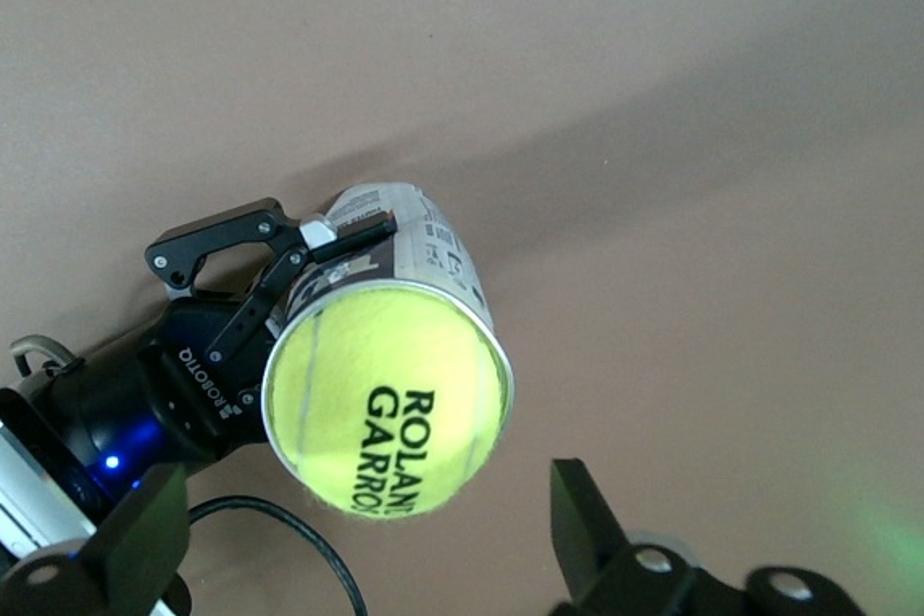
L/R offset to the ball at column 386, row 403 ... right 0.4 cm
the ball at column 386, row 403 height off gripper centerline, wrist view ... up 1.3 cm
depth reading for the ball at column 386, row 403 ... 17.8 cm
